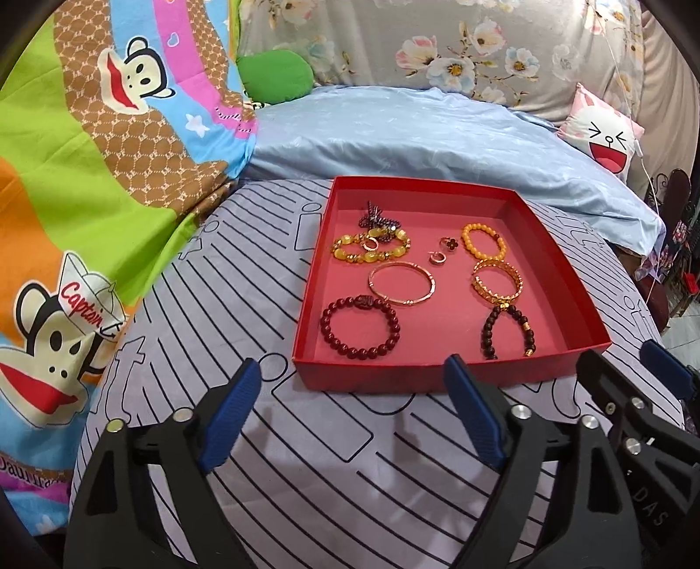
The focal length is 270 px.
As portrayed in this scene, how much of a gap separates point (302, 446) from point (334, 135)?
0.509 m

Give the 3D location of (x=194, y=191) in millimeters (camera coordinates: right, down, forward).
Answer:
(-233, -139, 335)

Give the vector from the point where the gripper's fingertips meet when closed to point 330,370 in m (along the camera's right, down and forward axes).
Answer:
(-0.011, 0.015, 0.018)

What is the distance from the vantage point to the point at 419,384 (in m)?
0.161

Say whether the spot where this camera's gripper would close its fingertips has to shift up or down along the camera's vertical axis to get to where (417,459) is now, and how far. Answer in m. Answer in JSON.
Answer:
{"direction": "down", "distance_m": 0.080}

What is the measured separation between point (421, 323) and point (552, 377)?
12.7cm

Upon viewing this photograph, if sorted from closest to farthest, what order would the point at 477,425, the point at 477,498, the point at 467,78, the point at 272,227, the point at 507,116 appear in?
the point at 477,425
the point at 477,498
the point at 272,227
the point at 507,116
the point at 467,78

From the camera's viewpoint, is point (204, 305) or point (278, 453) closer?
point (278, 453)

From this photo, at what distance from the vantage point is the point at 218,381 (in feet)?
0.599

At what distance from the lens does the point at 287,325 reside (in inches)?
8.69

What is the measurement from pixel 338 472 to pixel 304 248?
221mm

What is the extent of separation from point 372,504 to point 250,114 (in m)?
0.798

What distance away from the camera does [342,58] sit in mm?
850

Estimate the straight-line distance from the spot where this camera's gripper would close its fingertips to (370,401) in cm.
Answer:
6.6

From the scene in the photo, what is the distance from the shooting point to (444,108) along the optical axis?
29.82 inches

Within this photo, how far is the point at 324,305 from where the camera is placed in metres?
0.232

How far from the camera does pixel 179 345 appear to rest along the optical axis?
0.202 meters

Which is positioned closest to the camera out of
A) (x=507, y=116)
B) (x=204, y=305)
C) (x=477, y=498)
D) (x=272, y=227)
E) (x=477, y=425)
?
(x=477, y=425)

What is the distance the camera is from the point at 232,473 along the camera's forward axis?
0.135 metres

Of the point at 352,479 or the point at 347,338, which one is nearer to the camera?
the point at 352,479

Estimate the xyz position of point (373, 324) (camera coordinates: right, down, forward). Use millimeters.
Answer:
(19, 33, 217)

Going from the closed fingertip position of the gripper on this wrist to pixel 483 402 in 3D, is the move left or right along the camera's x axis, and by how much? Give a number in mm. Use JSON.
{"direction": "right", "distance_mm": 42}

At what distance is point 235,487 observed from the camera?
128 mm

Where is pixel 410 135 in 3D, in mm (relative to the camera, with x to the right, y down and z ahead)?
(124, -306, 483)

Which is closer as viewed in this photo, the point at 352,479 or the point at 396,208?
the point at 352,479

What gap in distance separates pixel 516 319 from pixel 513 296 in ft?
0.074

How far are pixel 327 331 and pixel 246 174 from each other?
1.358 ft
